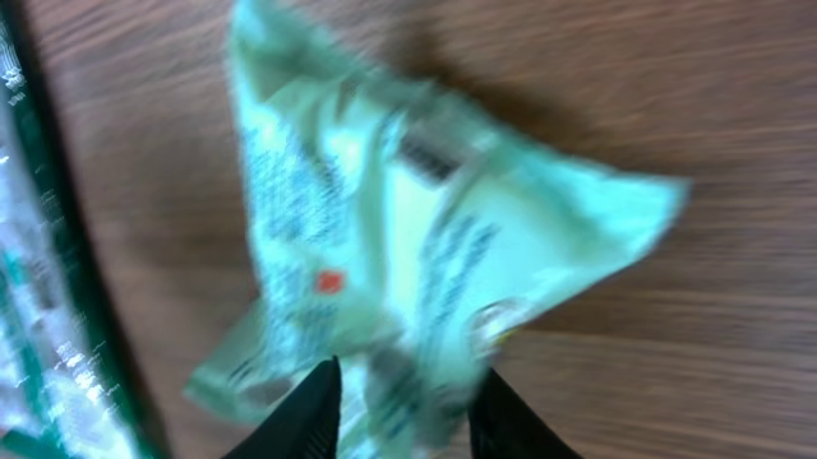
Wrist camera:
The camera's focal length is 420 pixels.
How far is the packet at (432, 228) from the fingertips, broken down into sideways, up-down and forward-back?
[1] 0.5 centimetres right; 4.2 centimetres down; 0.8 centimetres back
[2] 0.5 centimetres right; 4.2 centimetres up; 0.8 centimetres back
2
